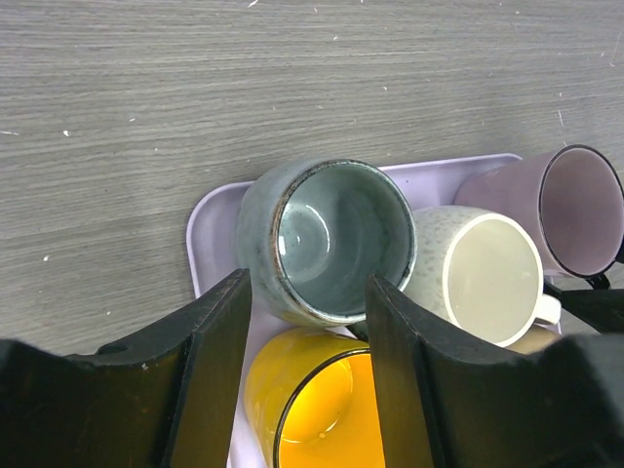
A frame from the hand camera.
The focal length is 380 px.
point (328,363) vs the lavender tray at (210,234) closest - Point (328,363)
point (201,50) z distance from camera - 10 inches
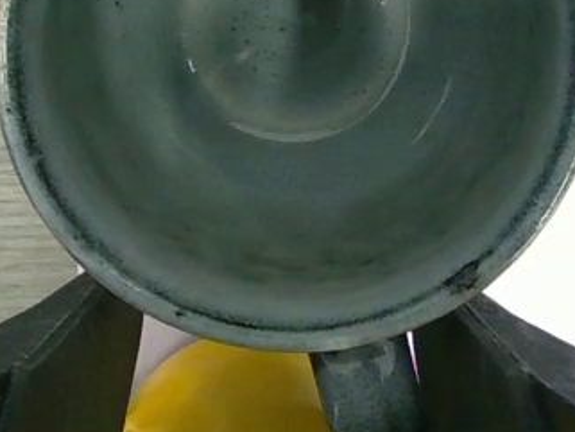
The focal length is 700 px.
point (237,77) vs point (47,260) closest - Point (237,77)
the grey-green cup at (298,47) z distance from camera - 5 inches
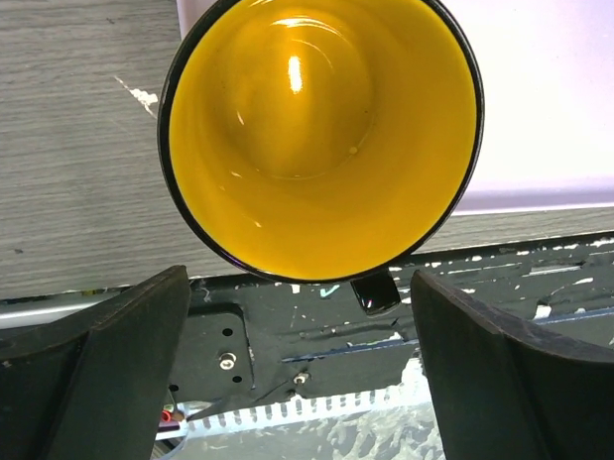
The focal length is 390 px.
point (56,160) vs point (135,455) closest - Point (135,455)
the yellow cup at (319,132) z distance from camera - 7 inches
